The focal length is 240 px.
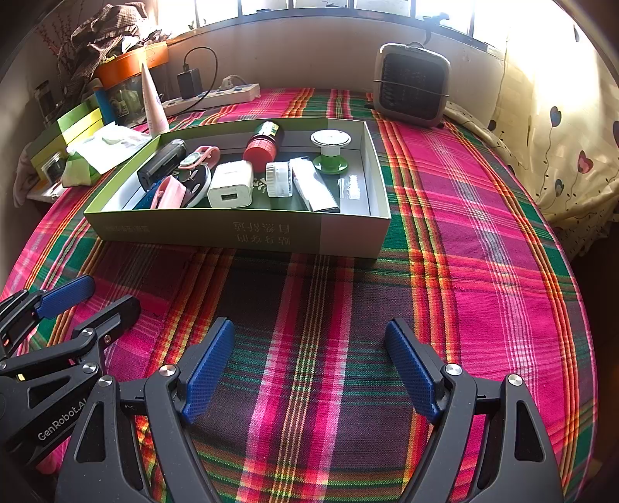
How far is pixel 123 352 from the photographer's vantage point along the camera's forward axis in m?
0.106

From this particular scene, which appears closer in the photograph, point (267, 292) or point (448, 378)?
point (448, 378)

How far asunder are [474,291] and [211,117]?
0.415 metres

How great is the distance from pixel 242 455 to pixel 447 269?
16.3 cm

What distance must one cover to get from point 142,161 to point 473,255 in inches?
13.01

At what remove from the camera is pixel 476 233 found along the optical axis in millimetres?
162

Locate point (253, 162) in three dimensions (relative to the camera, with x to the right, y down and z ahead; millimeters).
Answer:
(-46, -84, 190)

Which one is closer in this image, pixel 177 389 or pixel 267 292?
pixel 177 389

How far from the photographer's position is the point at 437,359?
76mm

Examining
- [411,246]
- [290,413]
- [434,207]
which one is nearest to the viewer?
[290,413]

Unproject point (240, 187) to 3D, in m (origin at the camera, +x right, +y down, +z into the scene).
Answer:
(-0.049, -0.053, 0.163)

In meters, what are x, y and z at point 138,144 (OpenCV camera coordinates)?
(-0.277, -0.188, 0.283)

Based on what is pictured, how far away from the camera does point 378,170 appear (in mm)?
148

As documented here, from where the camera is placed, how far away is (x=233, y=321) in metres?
0.123

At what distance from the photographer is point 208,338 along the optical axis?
0.297 feet

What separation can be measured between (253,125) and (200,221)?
0.476 ft

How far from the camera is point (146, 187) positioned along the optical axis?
0.191 metres

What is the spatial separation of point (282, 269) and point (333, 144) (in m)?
0.108

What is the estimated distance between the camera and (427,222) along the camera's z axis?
0.553 ft

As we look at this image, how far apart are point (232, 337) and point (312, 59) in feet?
1.941

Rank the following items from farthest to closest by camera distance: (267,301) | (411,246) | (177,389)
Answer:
(411,246)
(267,301)
(177,389)

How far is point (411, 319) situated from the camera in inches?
4.79

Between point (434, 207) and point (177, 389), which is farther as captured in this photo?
point (434, 207)
